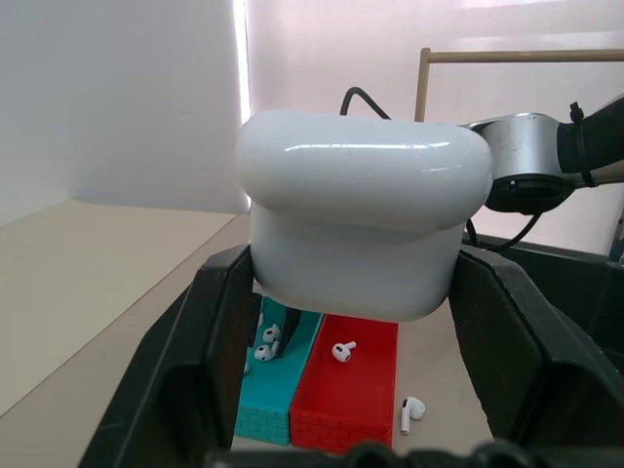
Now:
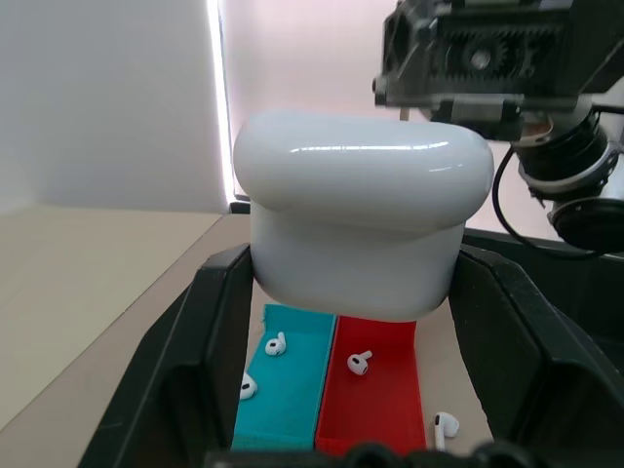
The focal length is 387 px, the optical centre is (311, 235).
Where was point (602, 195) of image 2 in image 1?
moved
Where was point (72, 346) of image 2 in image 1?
[88, 321]
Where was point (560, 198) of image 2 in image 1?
moved
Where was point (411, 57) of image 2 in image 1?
moved
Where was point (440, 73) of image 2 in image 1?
moved
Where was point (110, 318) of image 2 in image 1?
[124, 299]
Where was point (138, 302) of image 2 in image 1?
[150, 287]
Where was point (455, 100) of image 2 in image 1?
moved
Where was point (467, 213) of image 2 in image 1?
on the gripper
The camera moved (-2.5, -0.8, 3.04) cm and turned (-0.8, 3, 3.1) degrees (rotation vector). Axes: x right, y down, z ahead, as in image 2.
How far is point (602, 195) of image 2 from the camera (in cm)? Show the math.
Match in image 1: it moved, so can't triangulate
Depth by eye ≈ 29.0 cm
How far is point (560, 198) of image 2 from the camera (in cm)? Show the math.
Match in image 1: it moved, so can't triangulate
Depth by eye ≈ 30.8 cm
